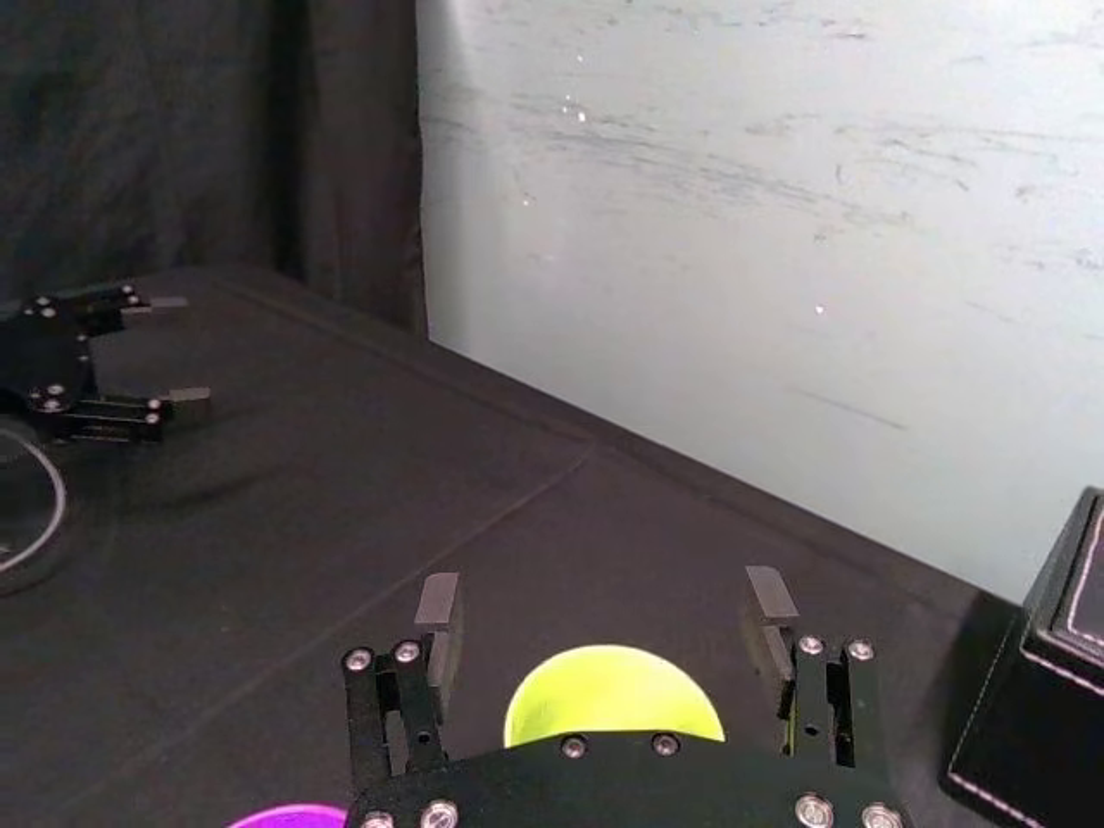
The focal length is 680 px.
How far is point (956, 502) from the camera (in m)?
0.63
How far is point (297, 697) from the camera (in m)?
0.30
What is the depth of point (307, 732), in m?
0.29
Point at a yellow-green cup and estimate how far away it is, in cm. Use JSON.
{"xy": [613, 692], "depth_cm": 24.6}
